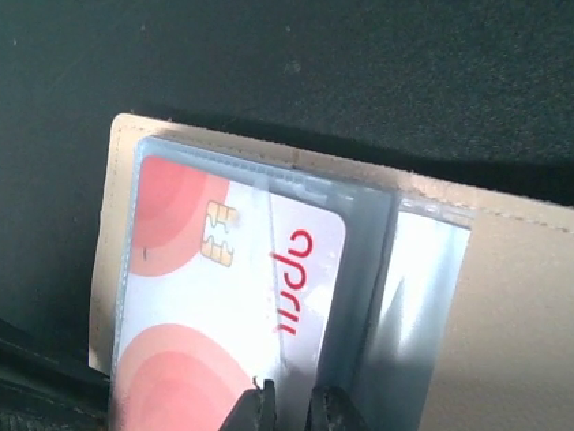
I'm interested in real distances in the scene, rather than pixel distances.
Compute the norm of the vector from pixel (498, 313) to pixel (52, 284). 0.142 m
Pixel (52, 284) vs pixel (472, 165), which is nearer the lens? pixel (472, 165)
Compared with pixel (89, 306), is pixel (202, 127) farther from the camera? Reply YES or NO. NO
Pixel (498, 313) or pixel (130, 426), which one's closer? pixel (498, 313)
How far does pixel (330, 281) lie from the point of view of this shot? 0.087 m
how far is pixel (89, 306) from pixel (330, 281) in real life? 0.101 m
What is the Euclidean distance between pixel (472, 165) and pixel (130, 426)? 0.096 m
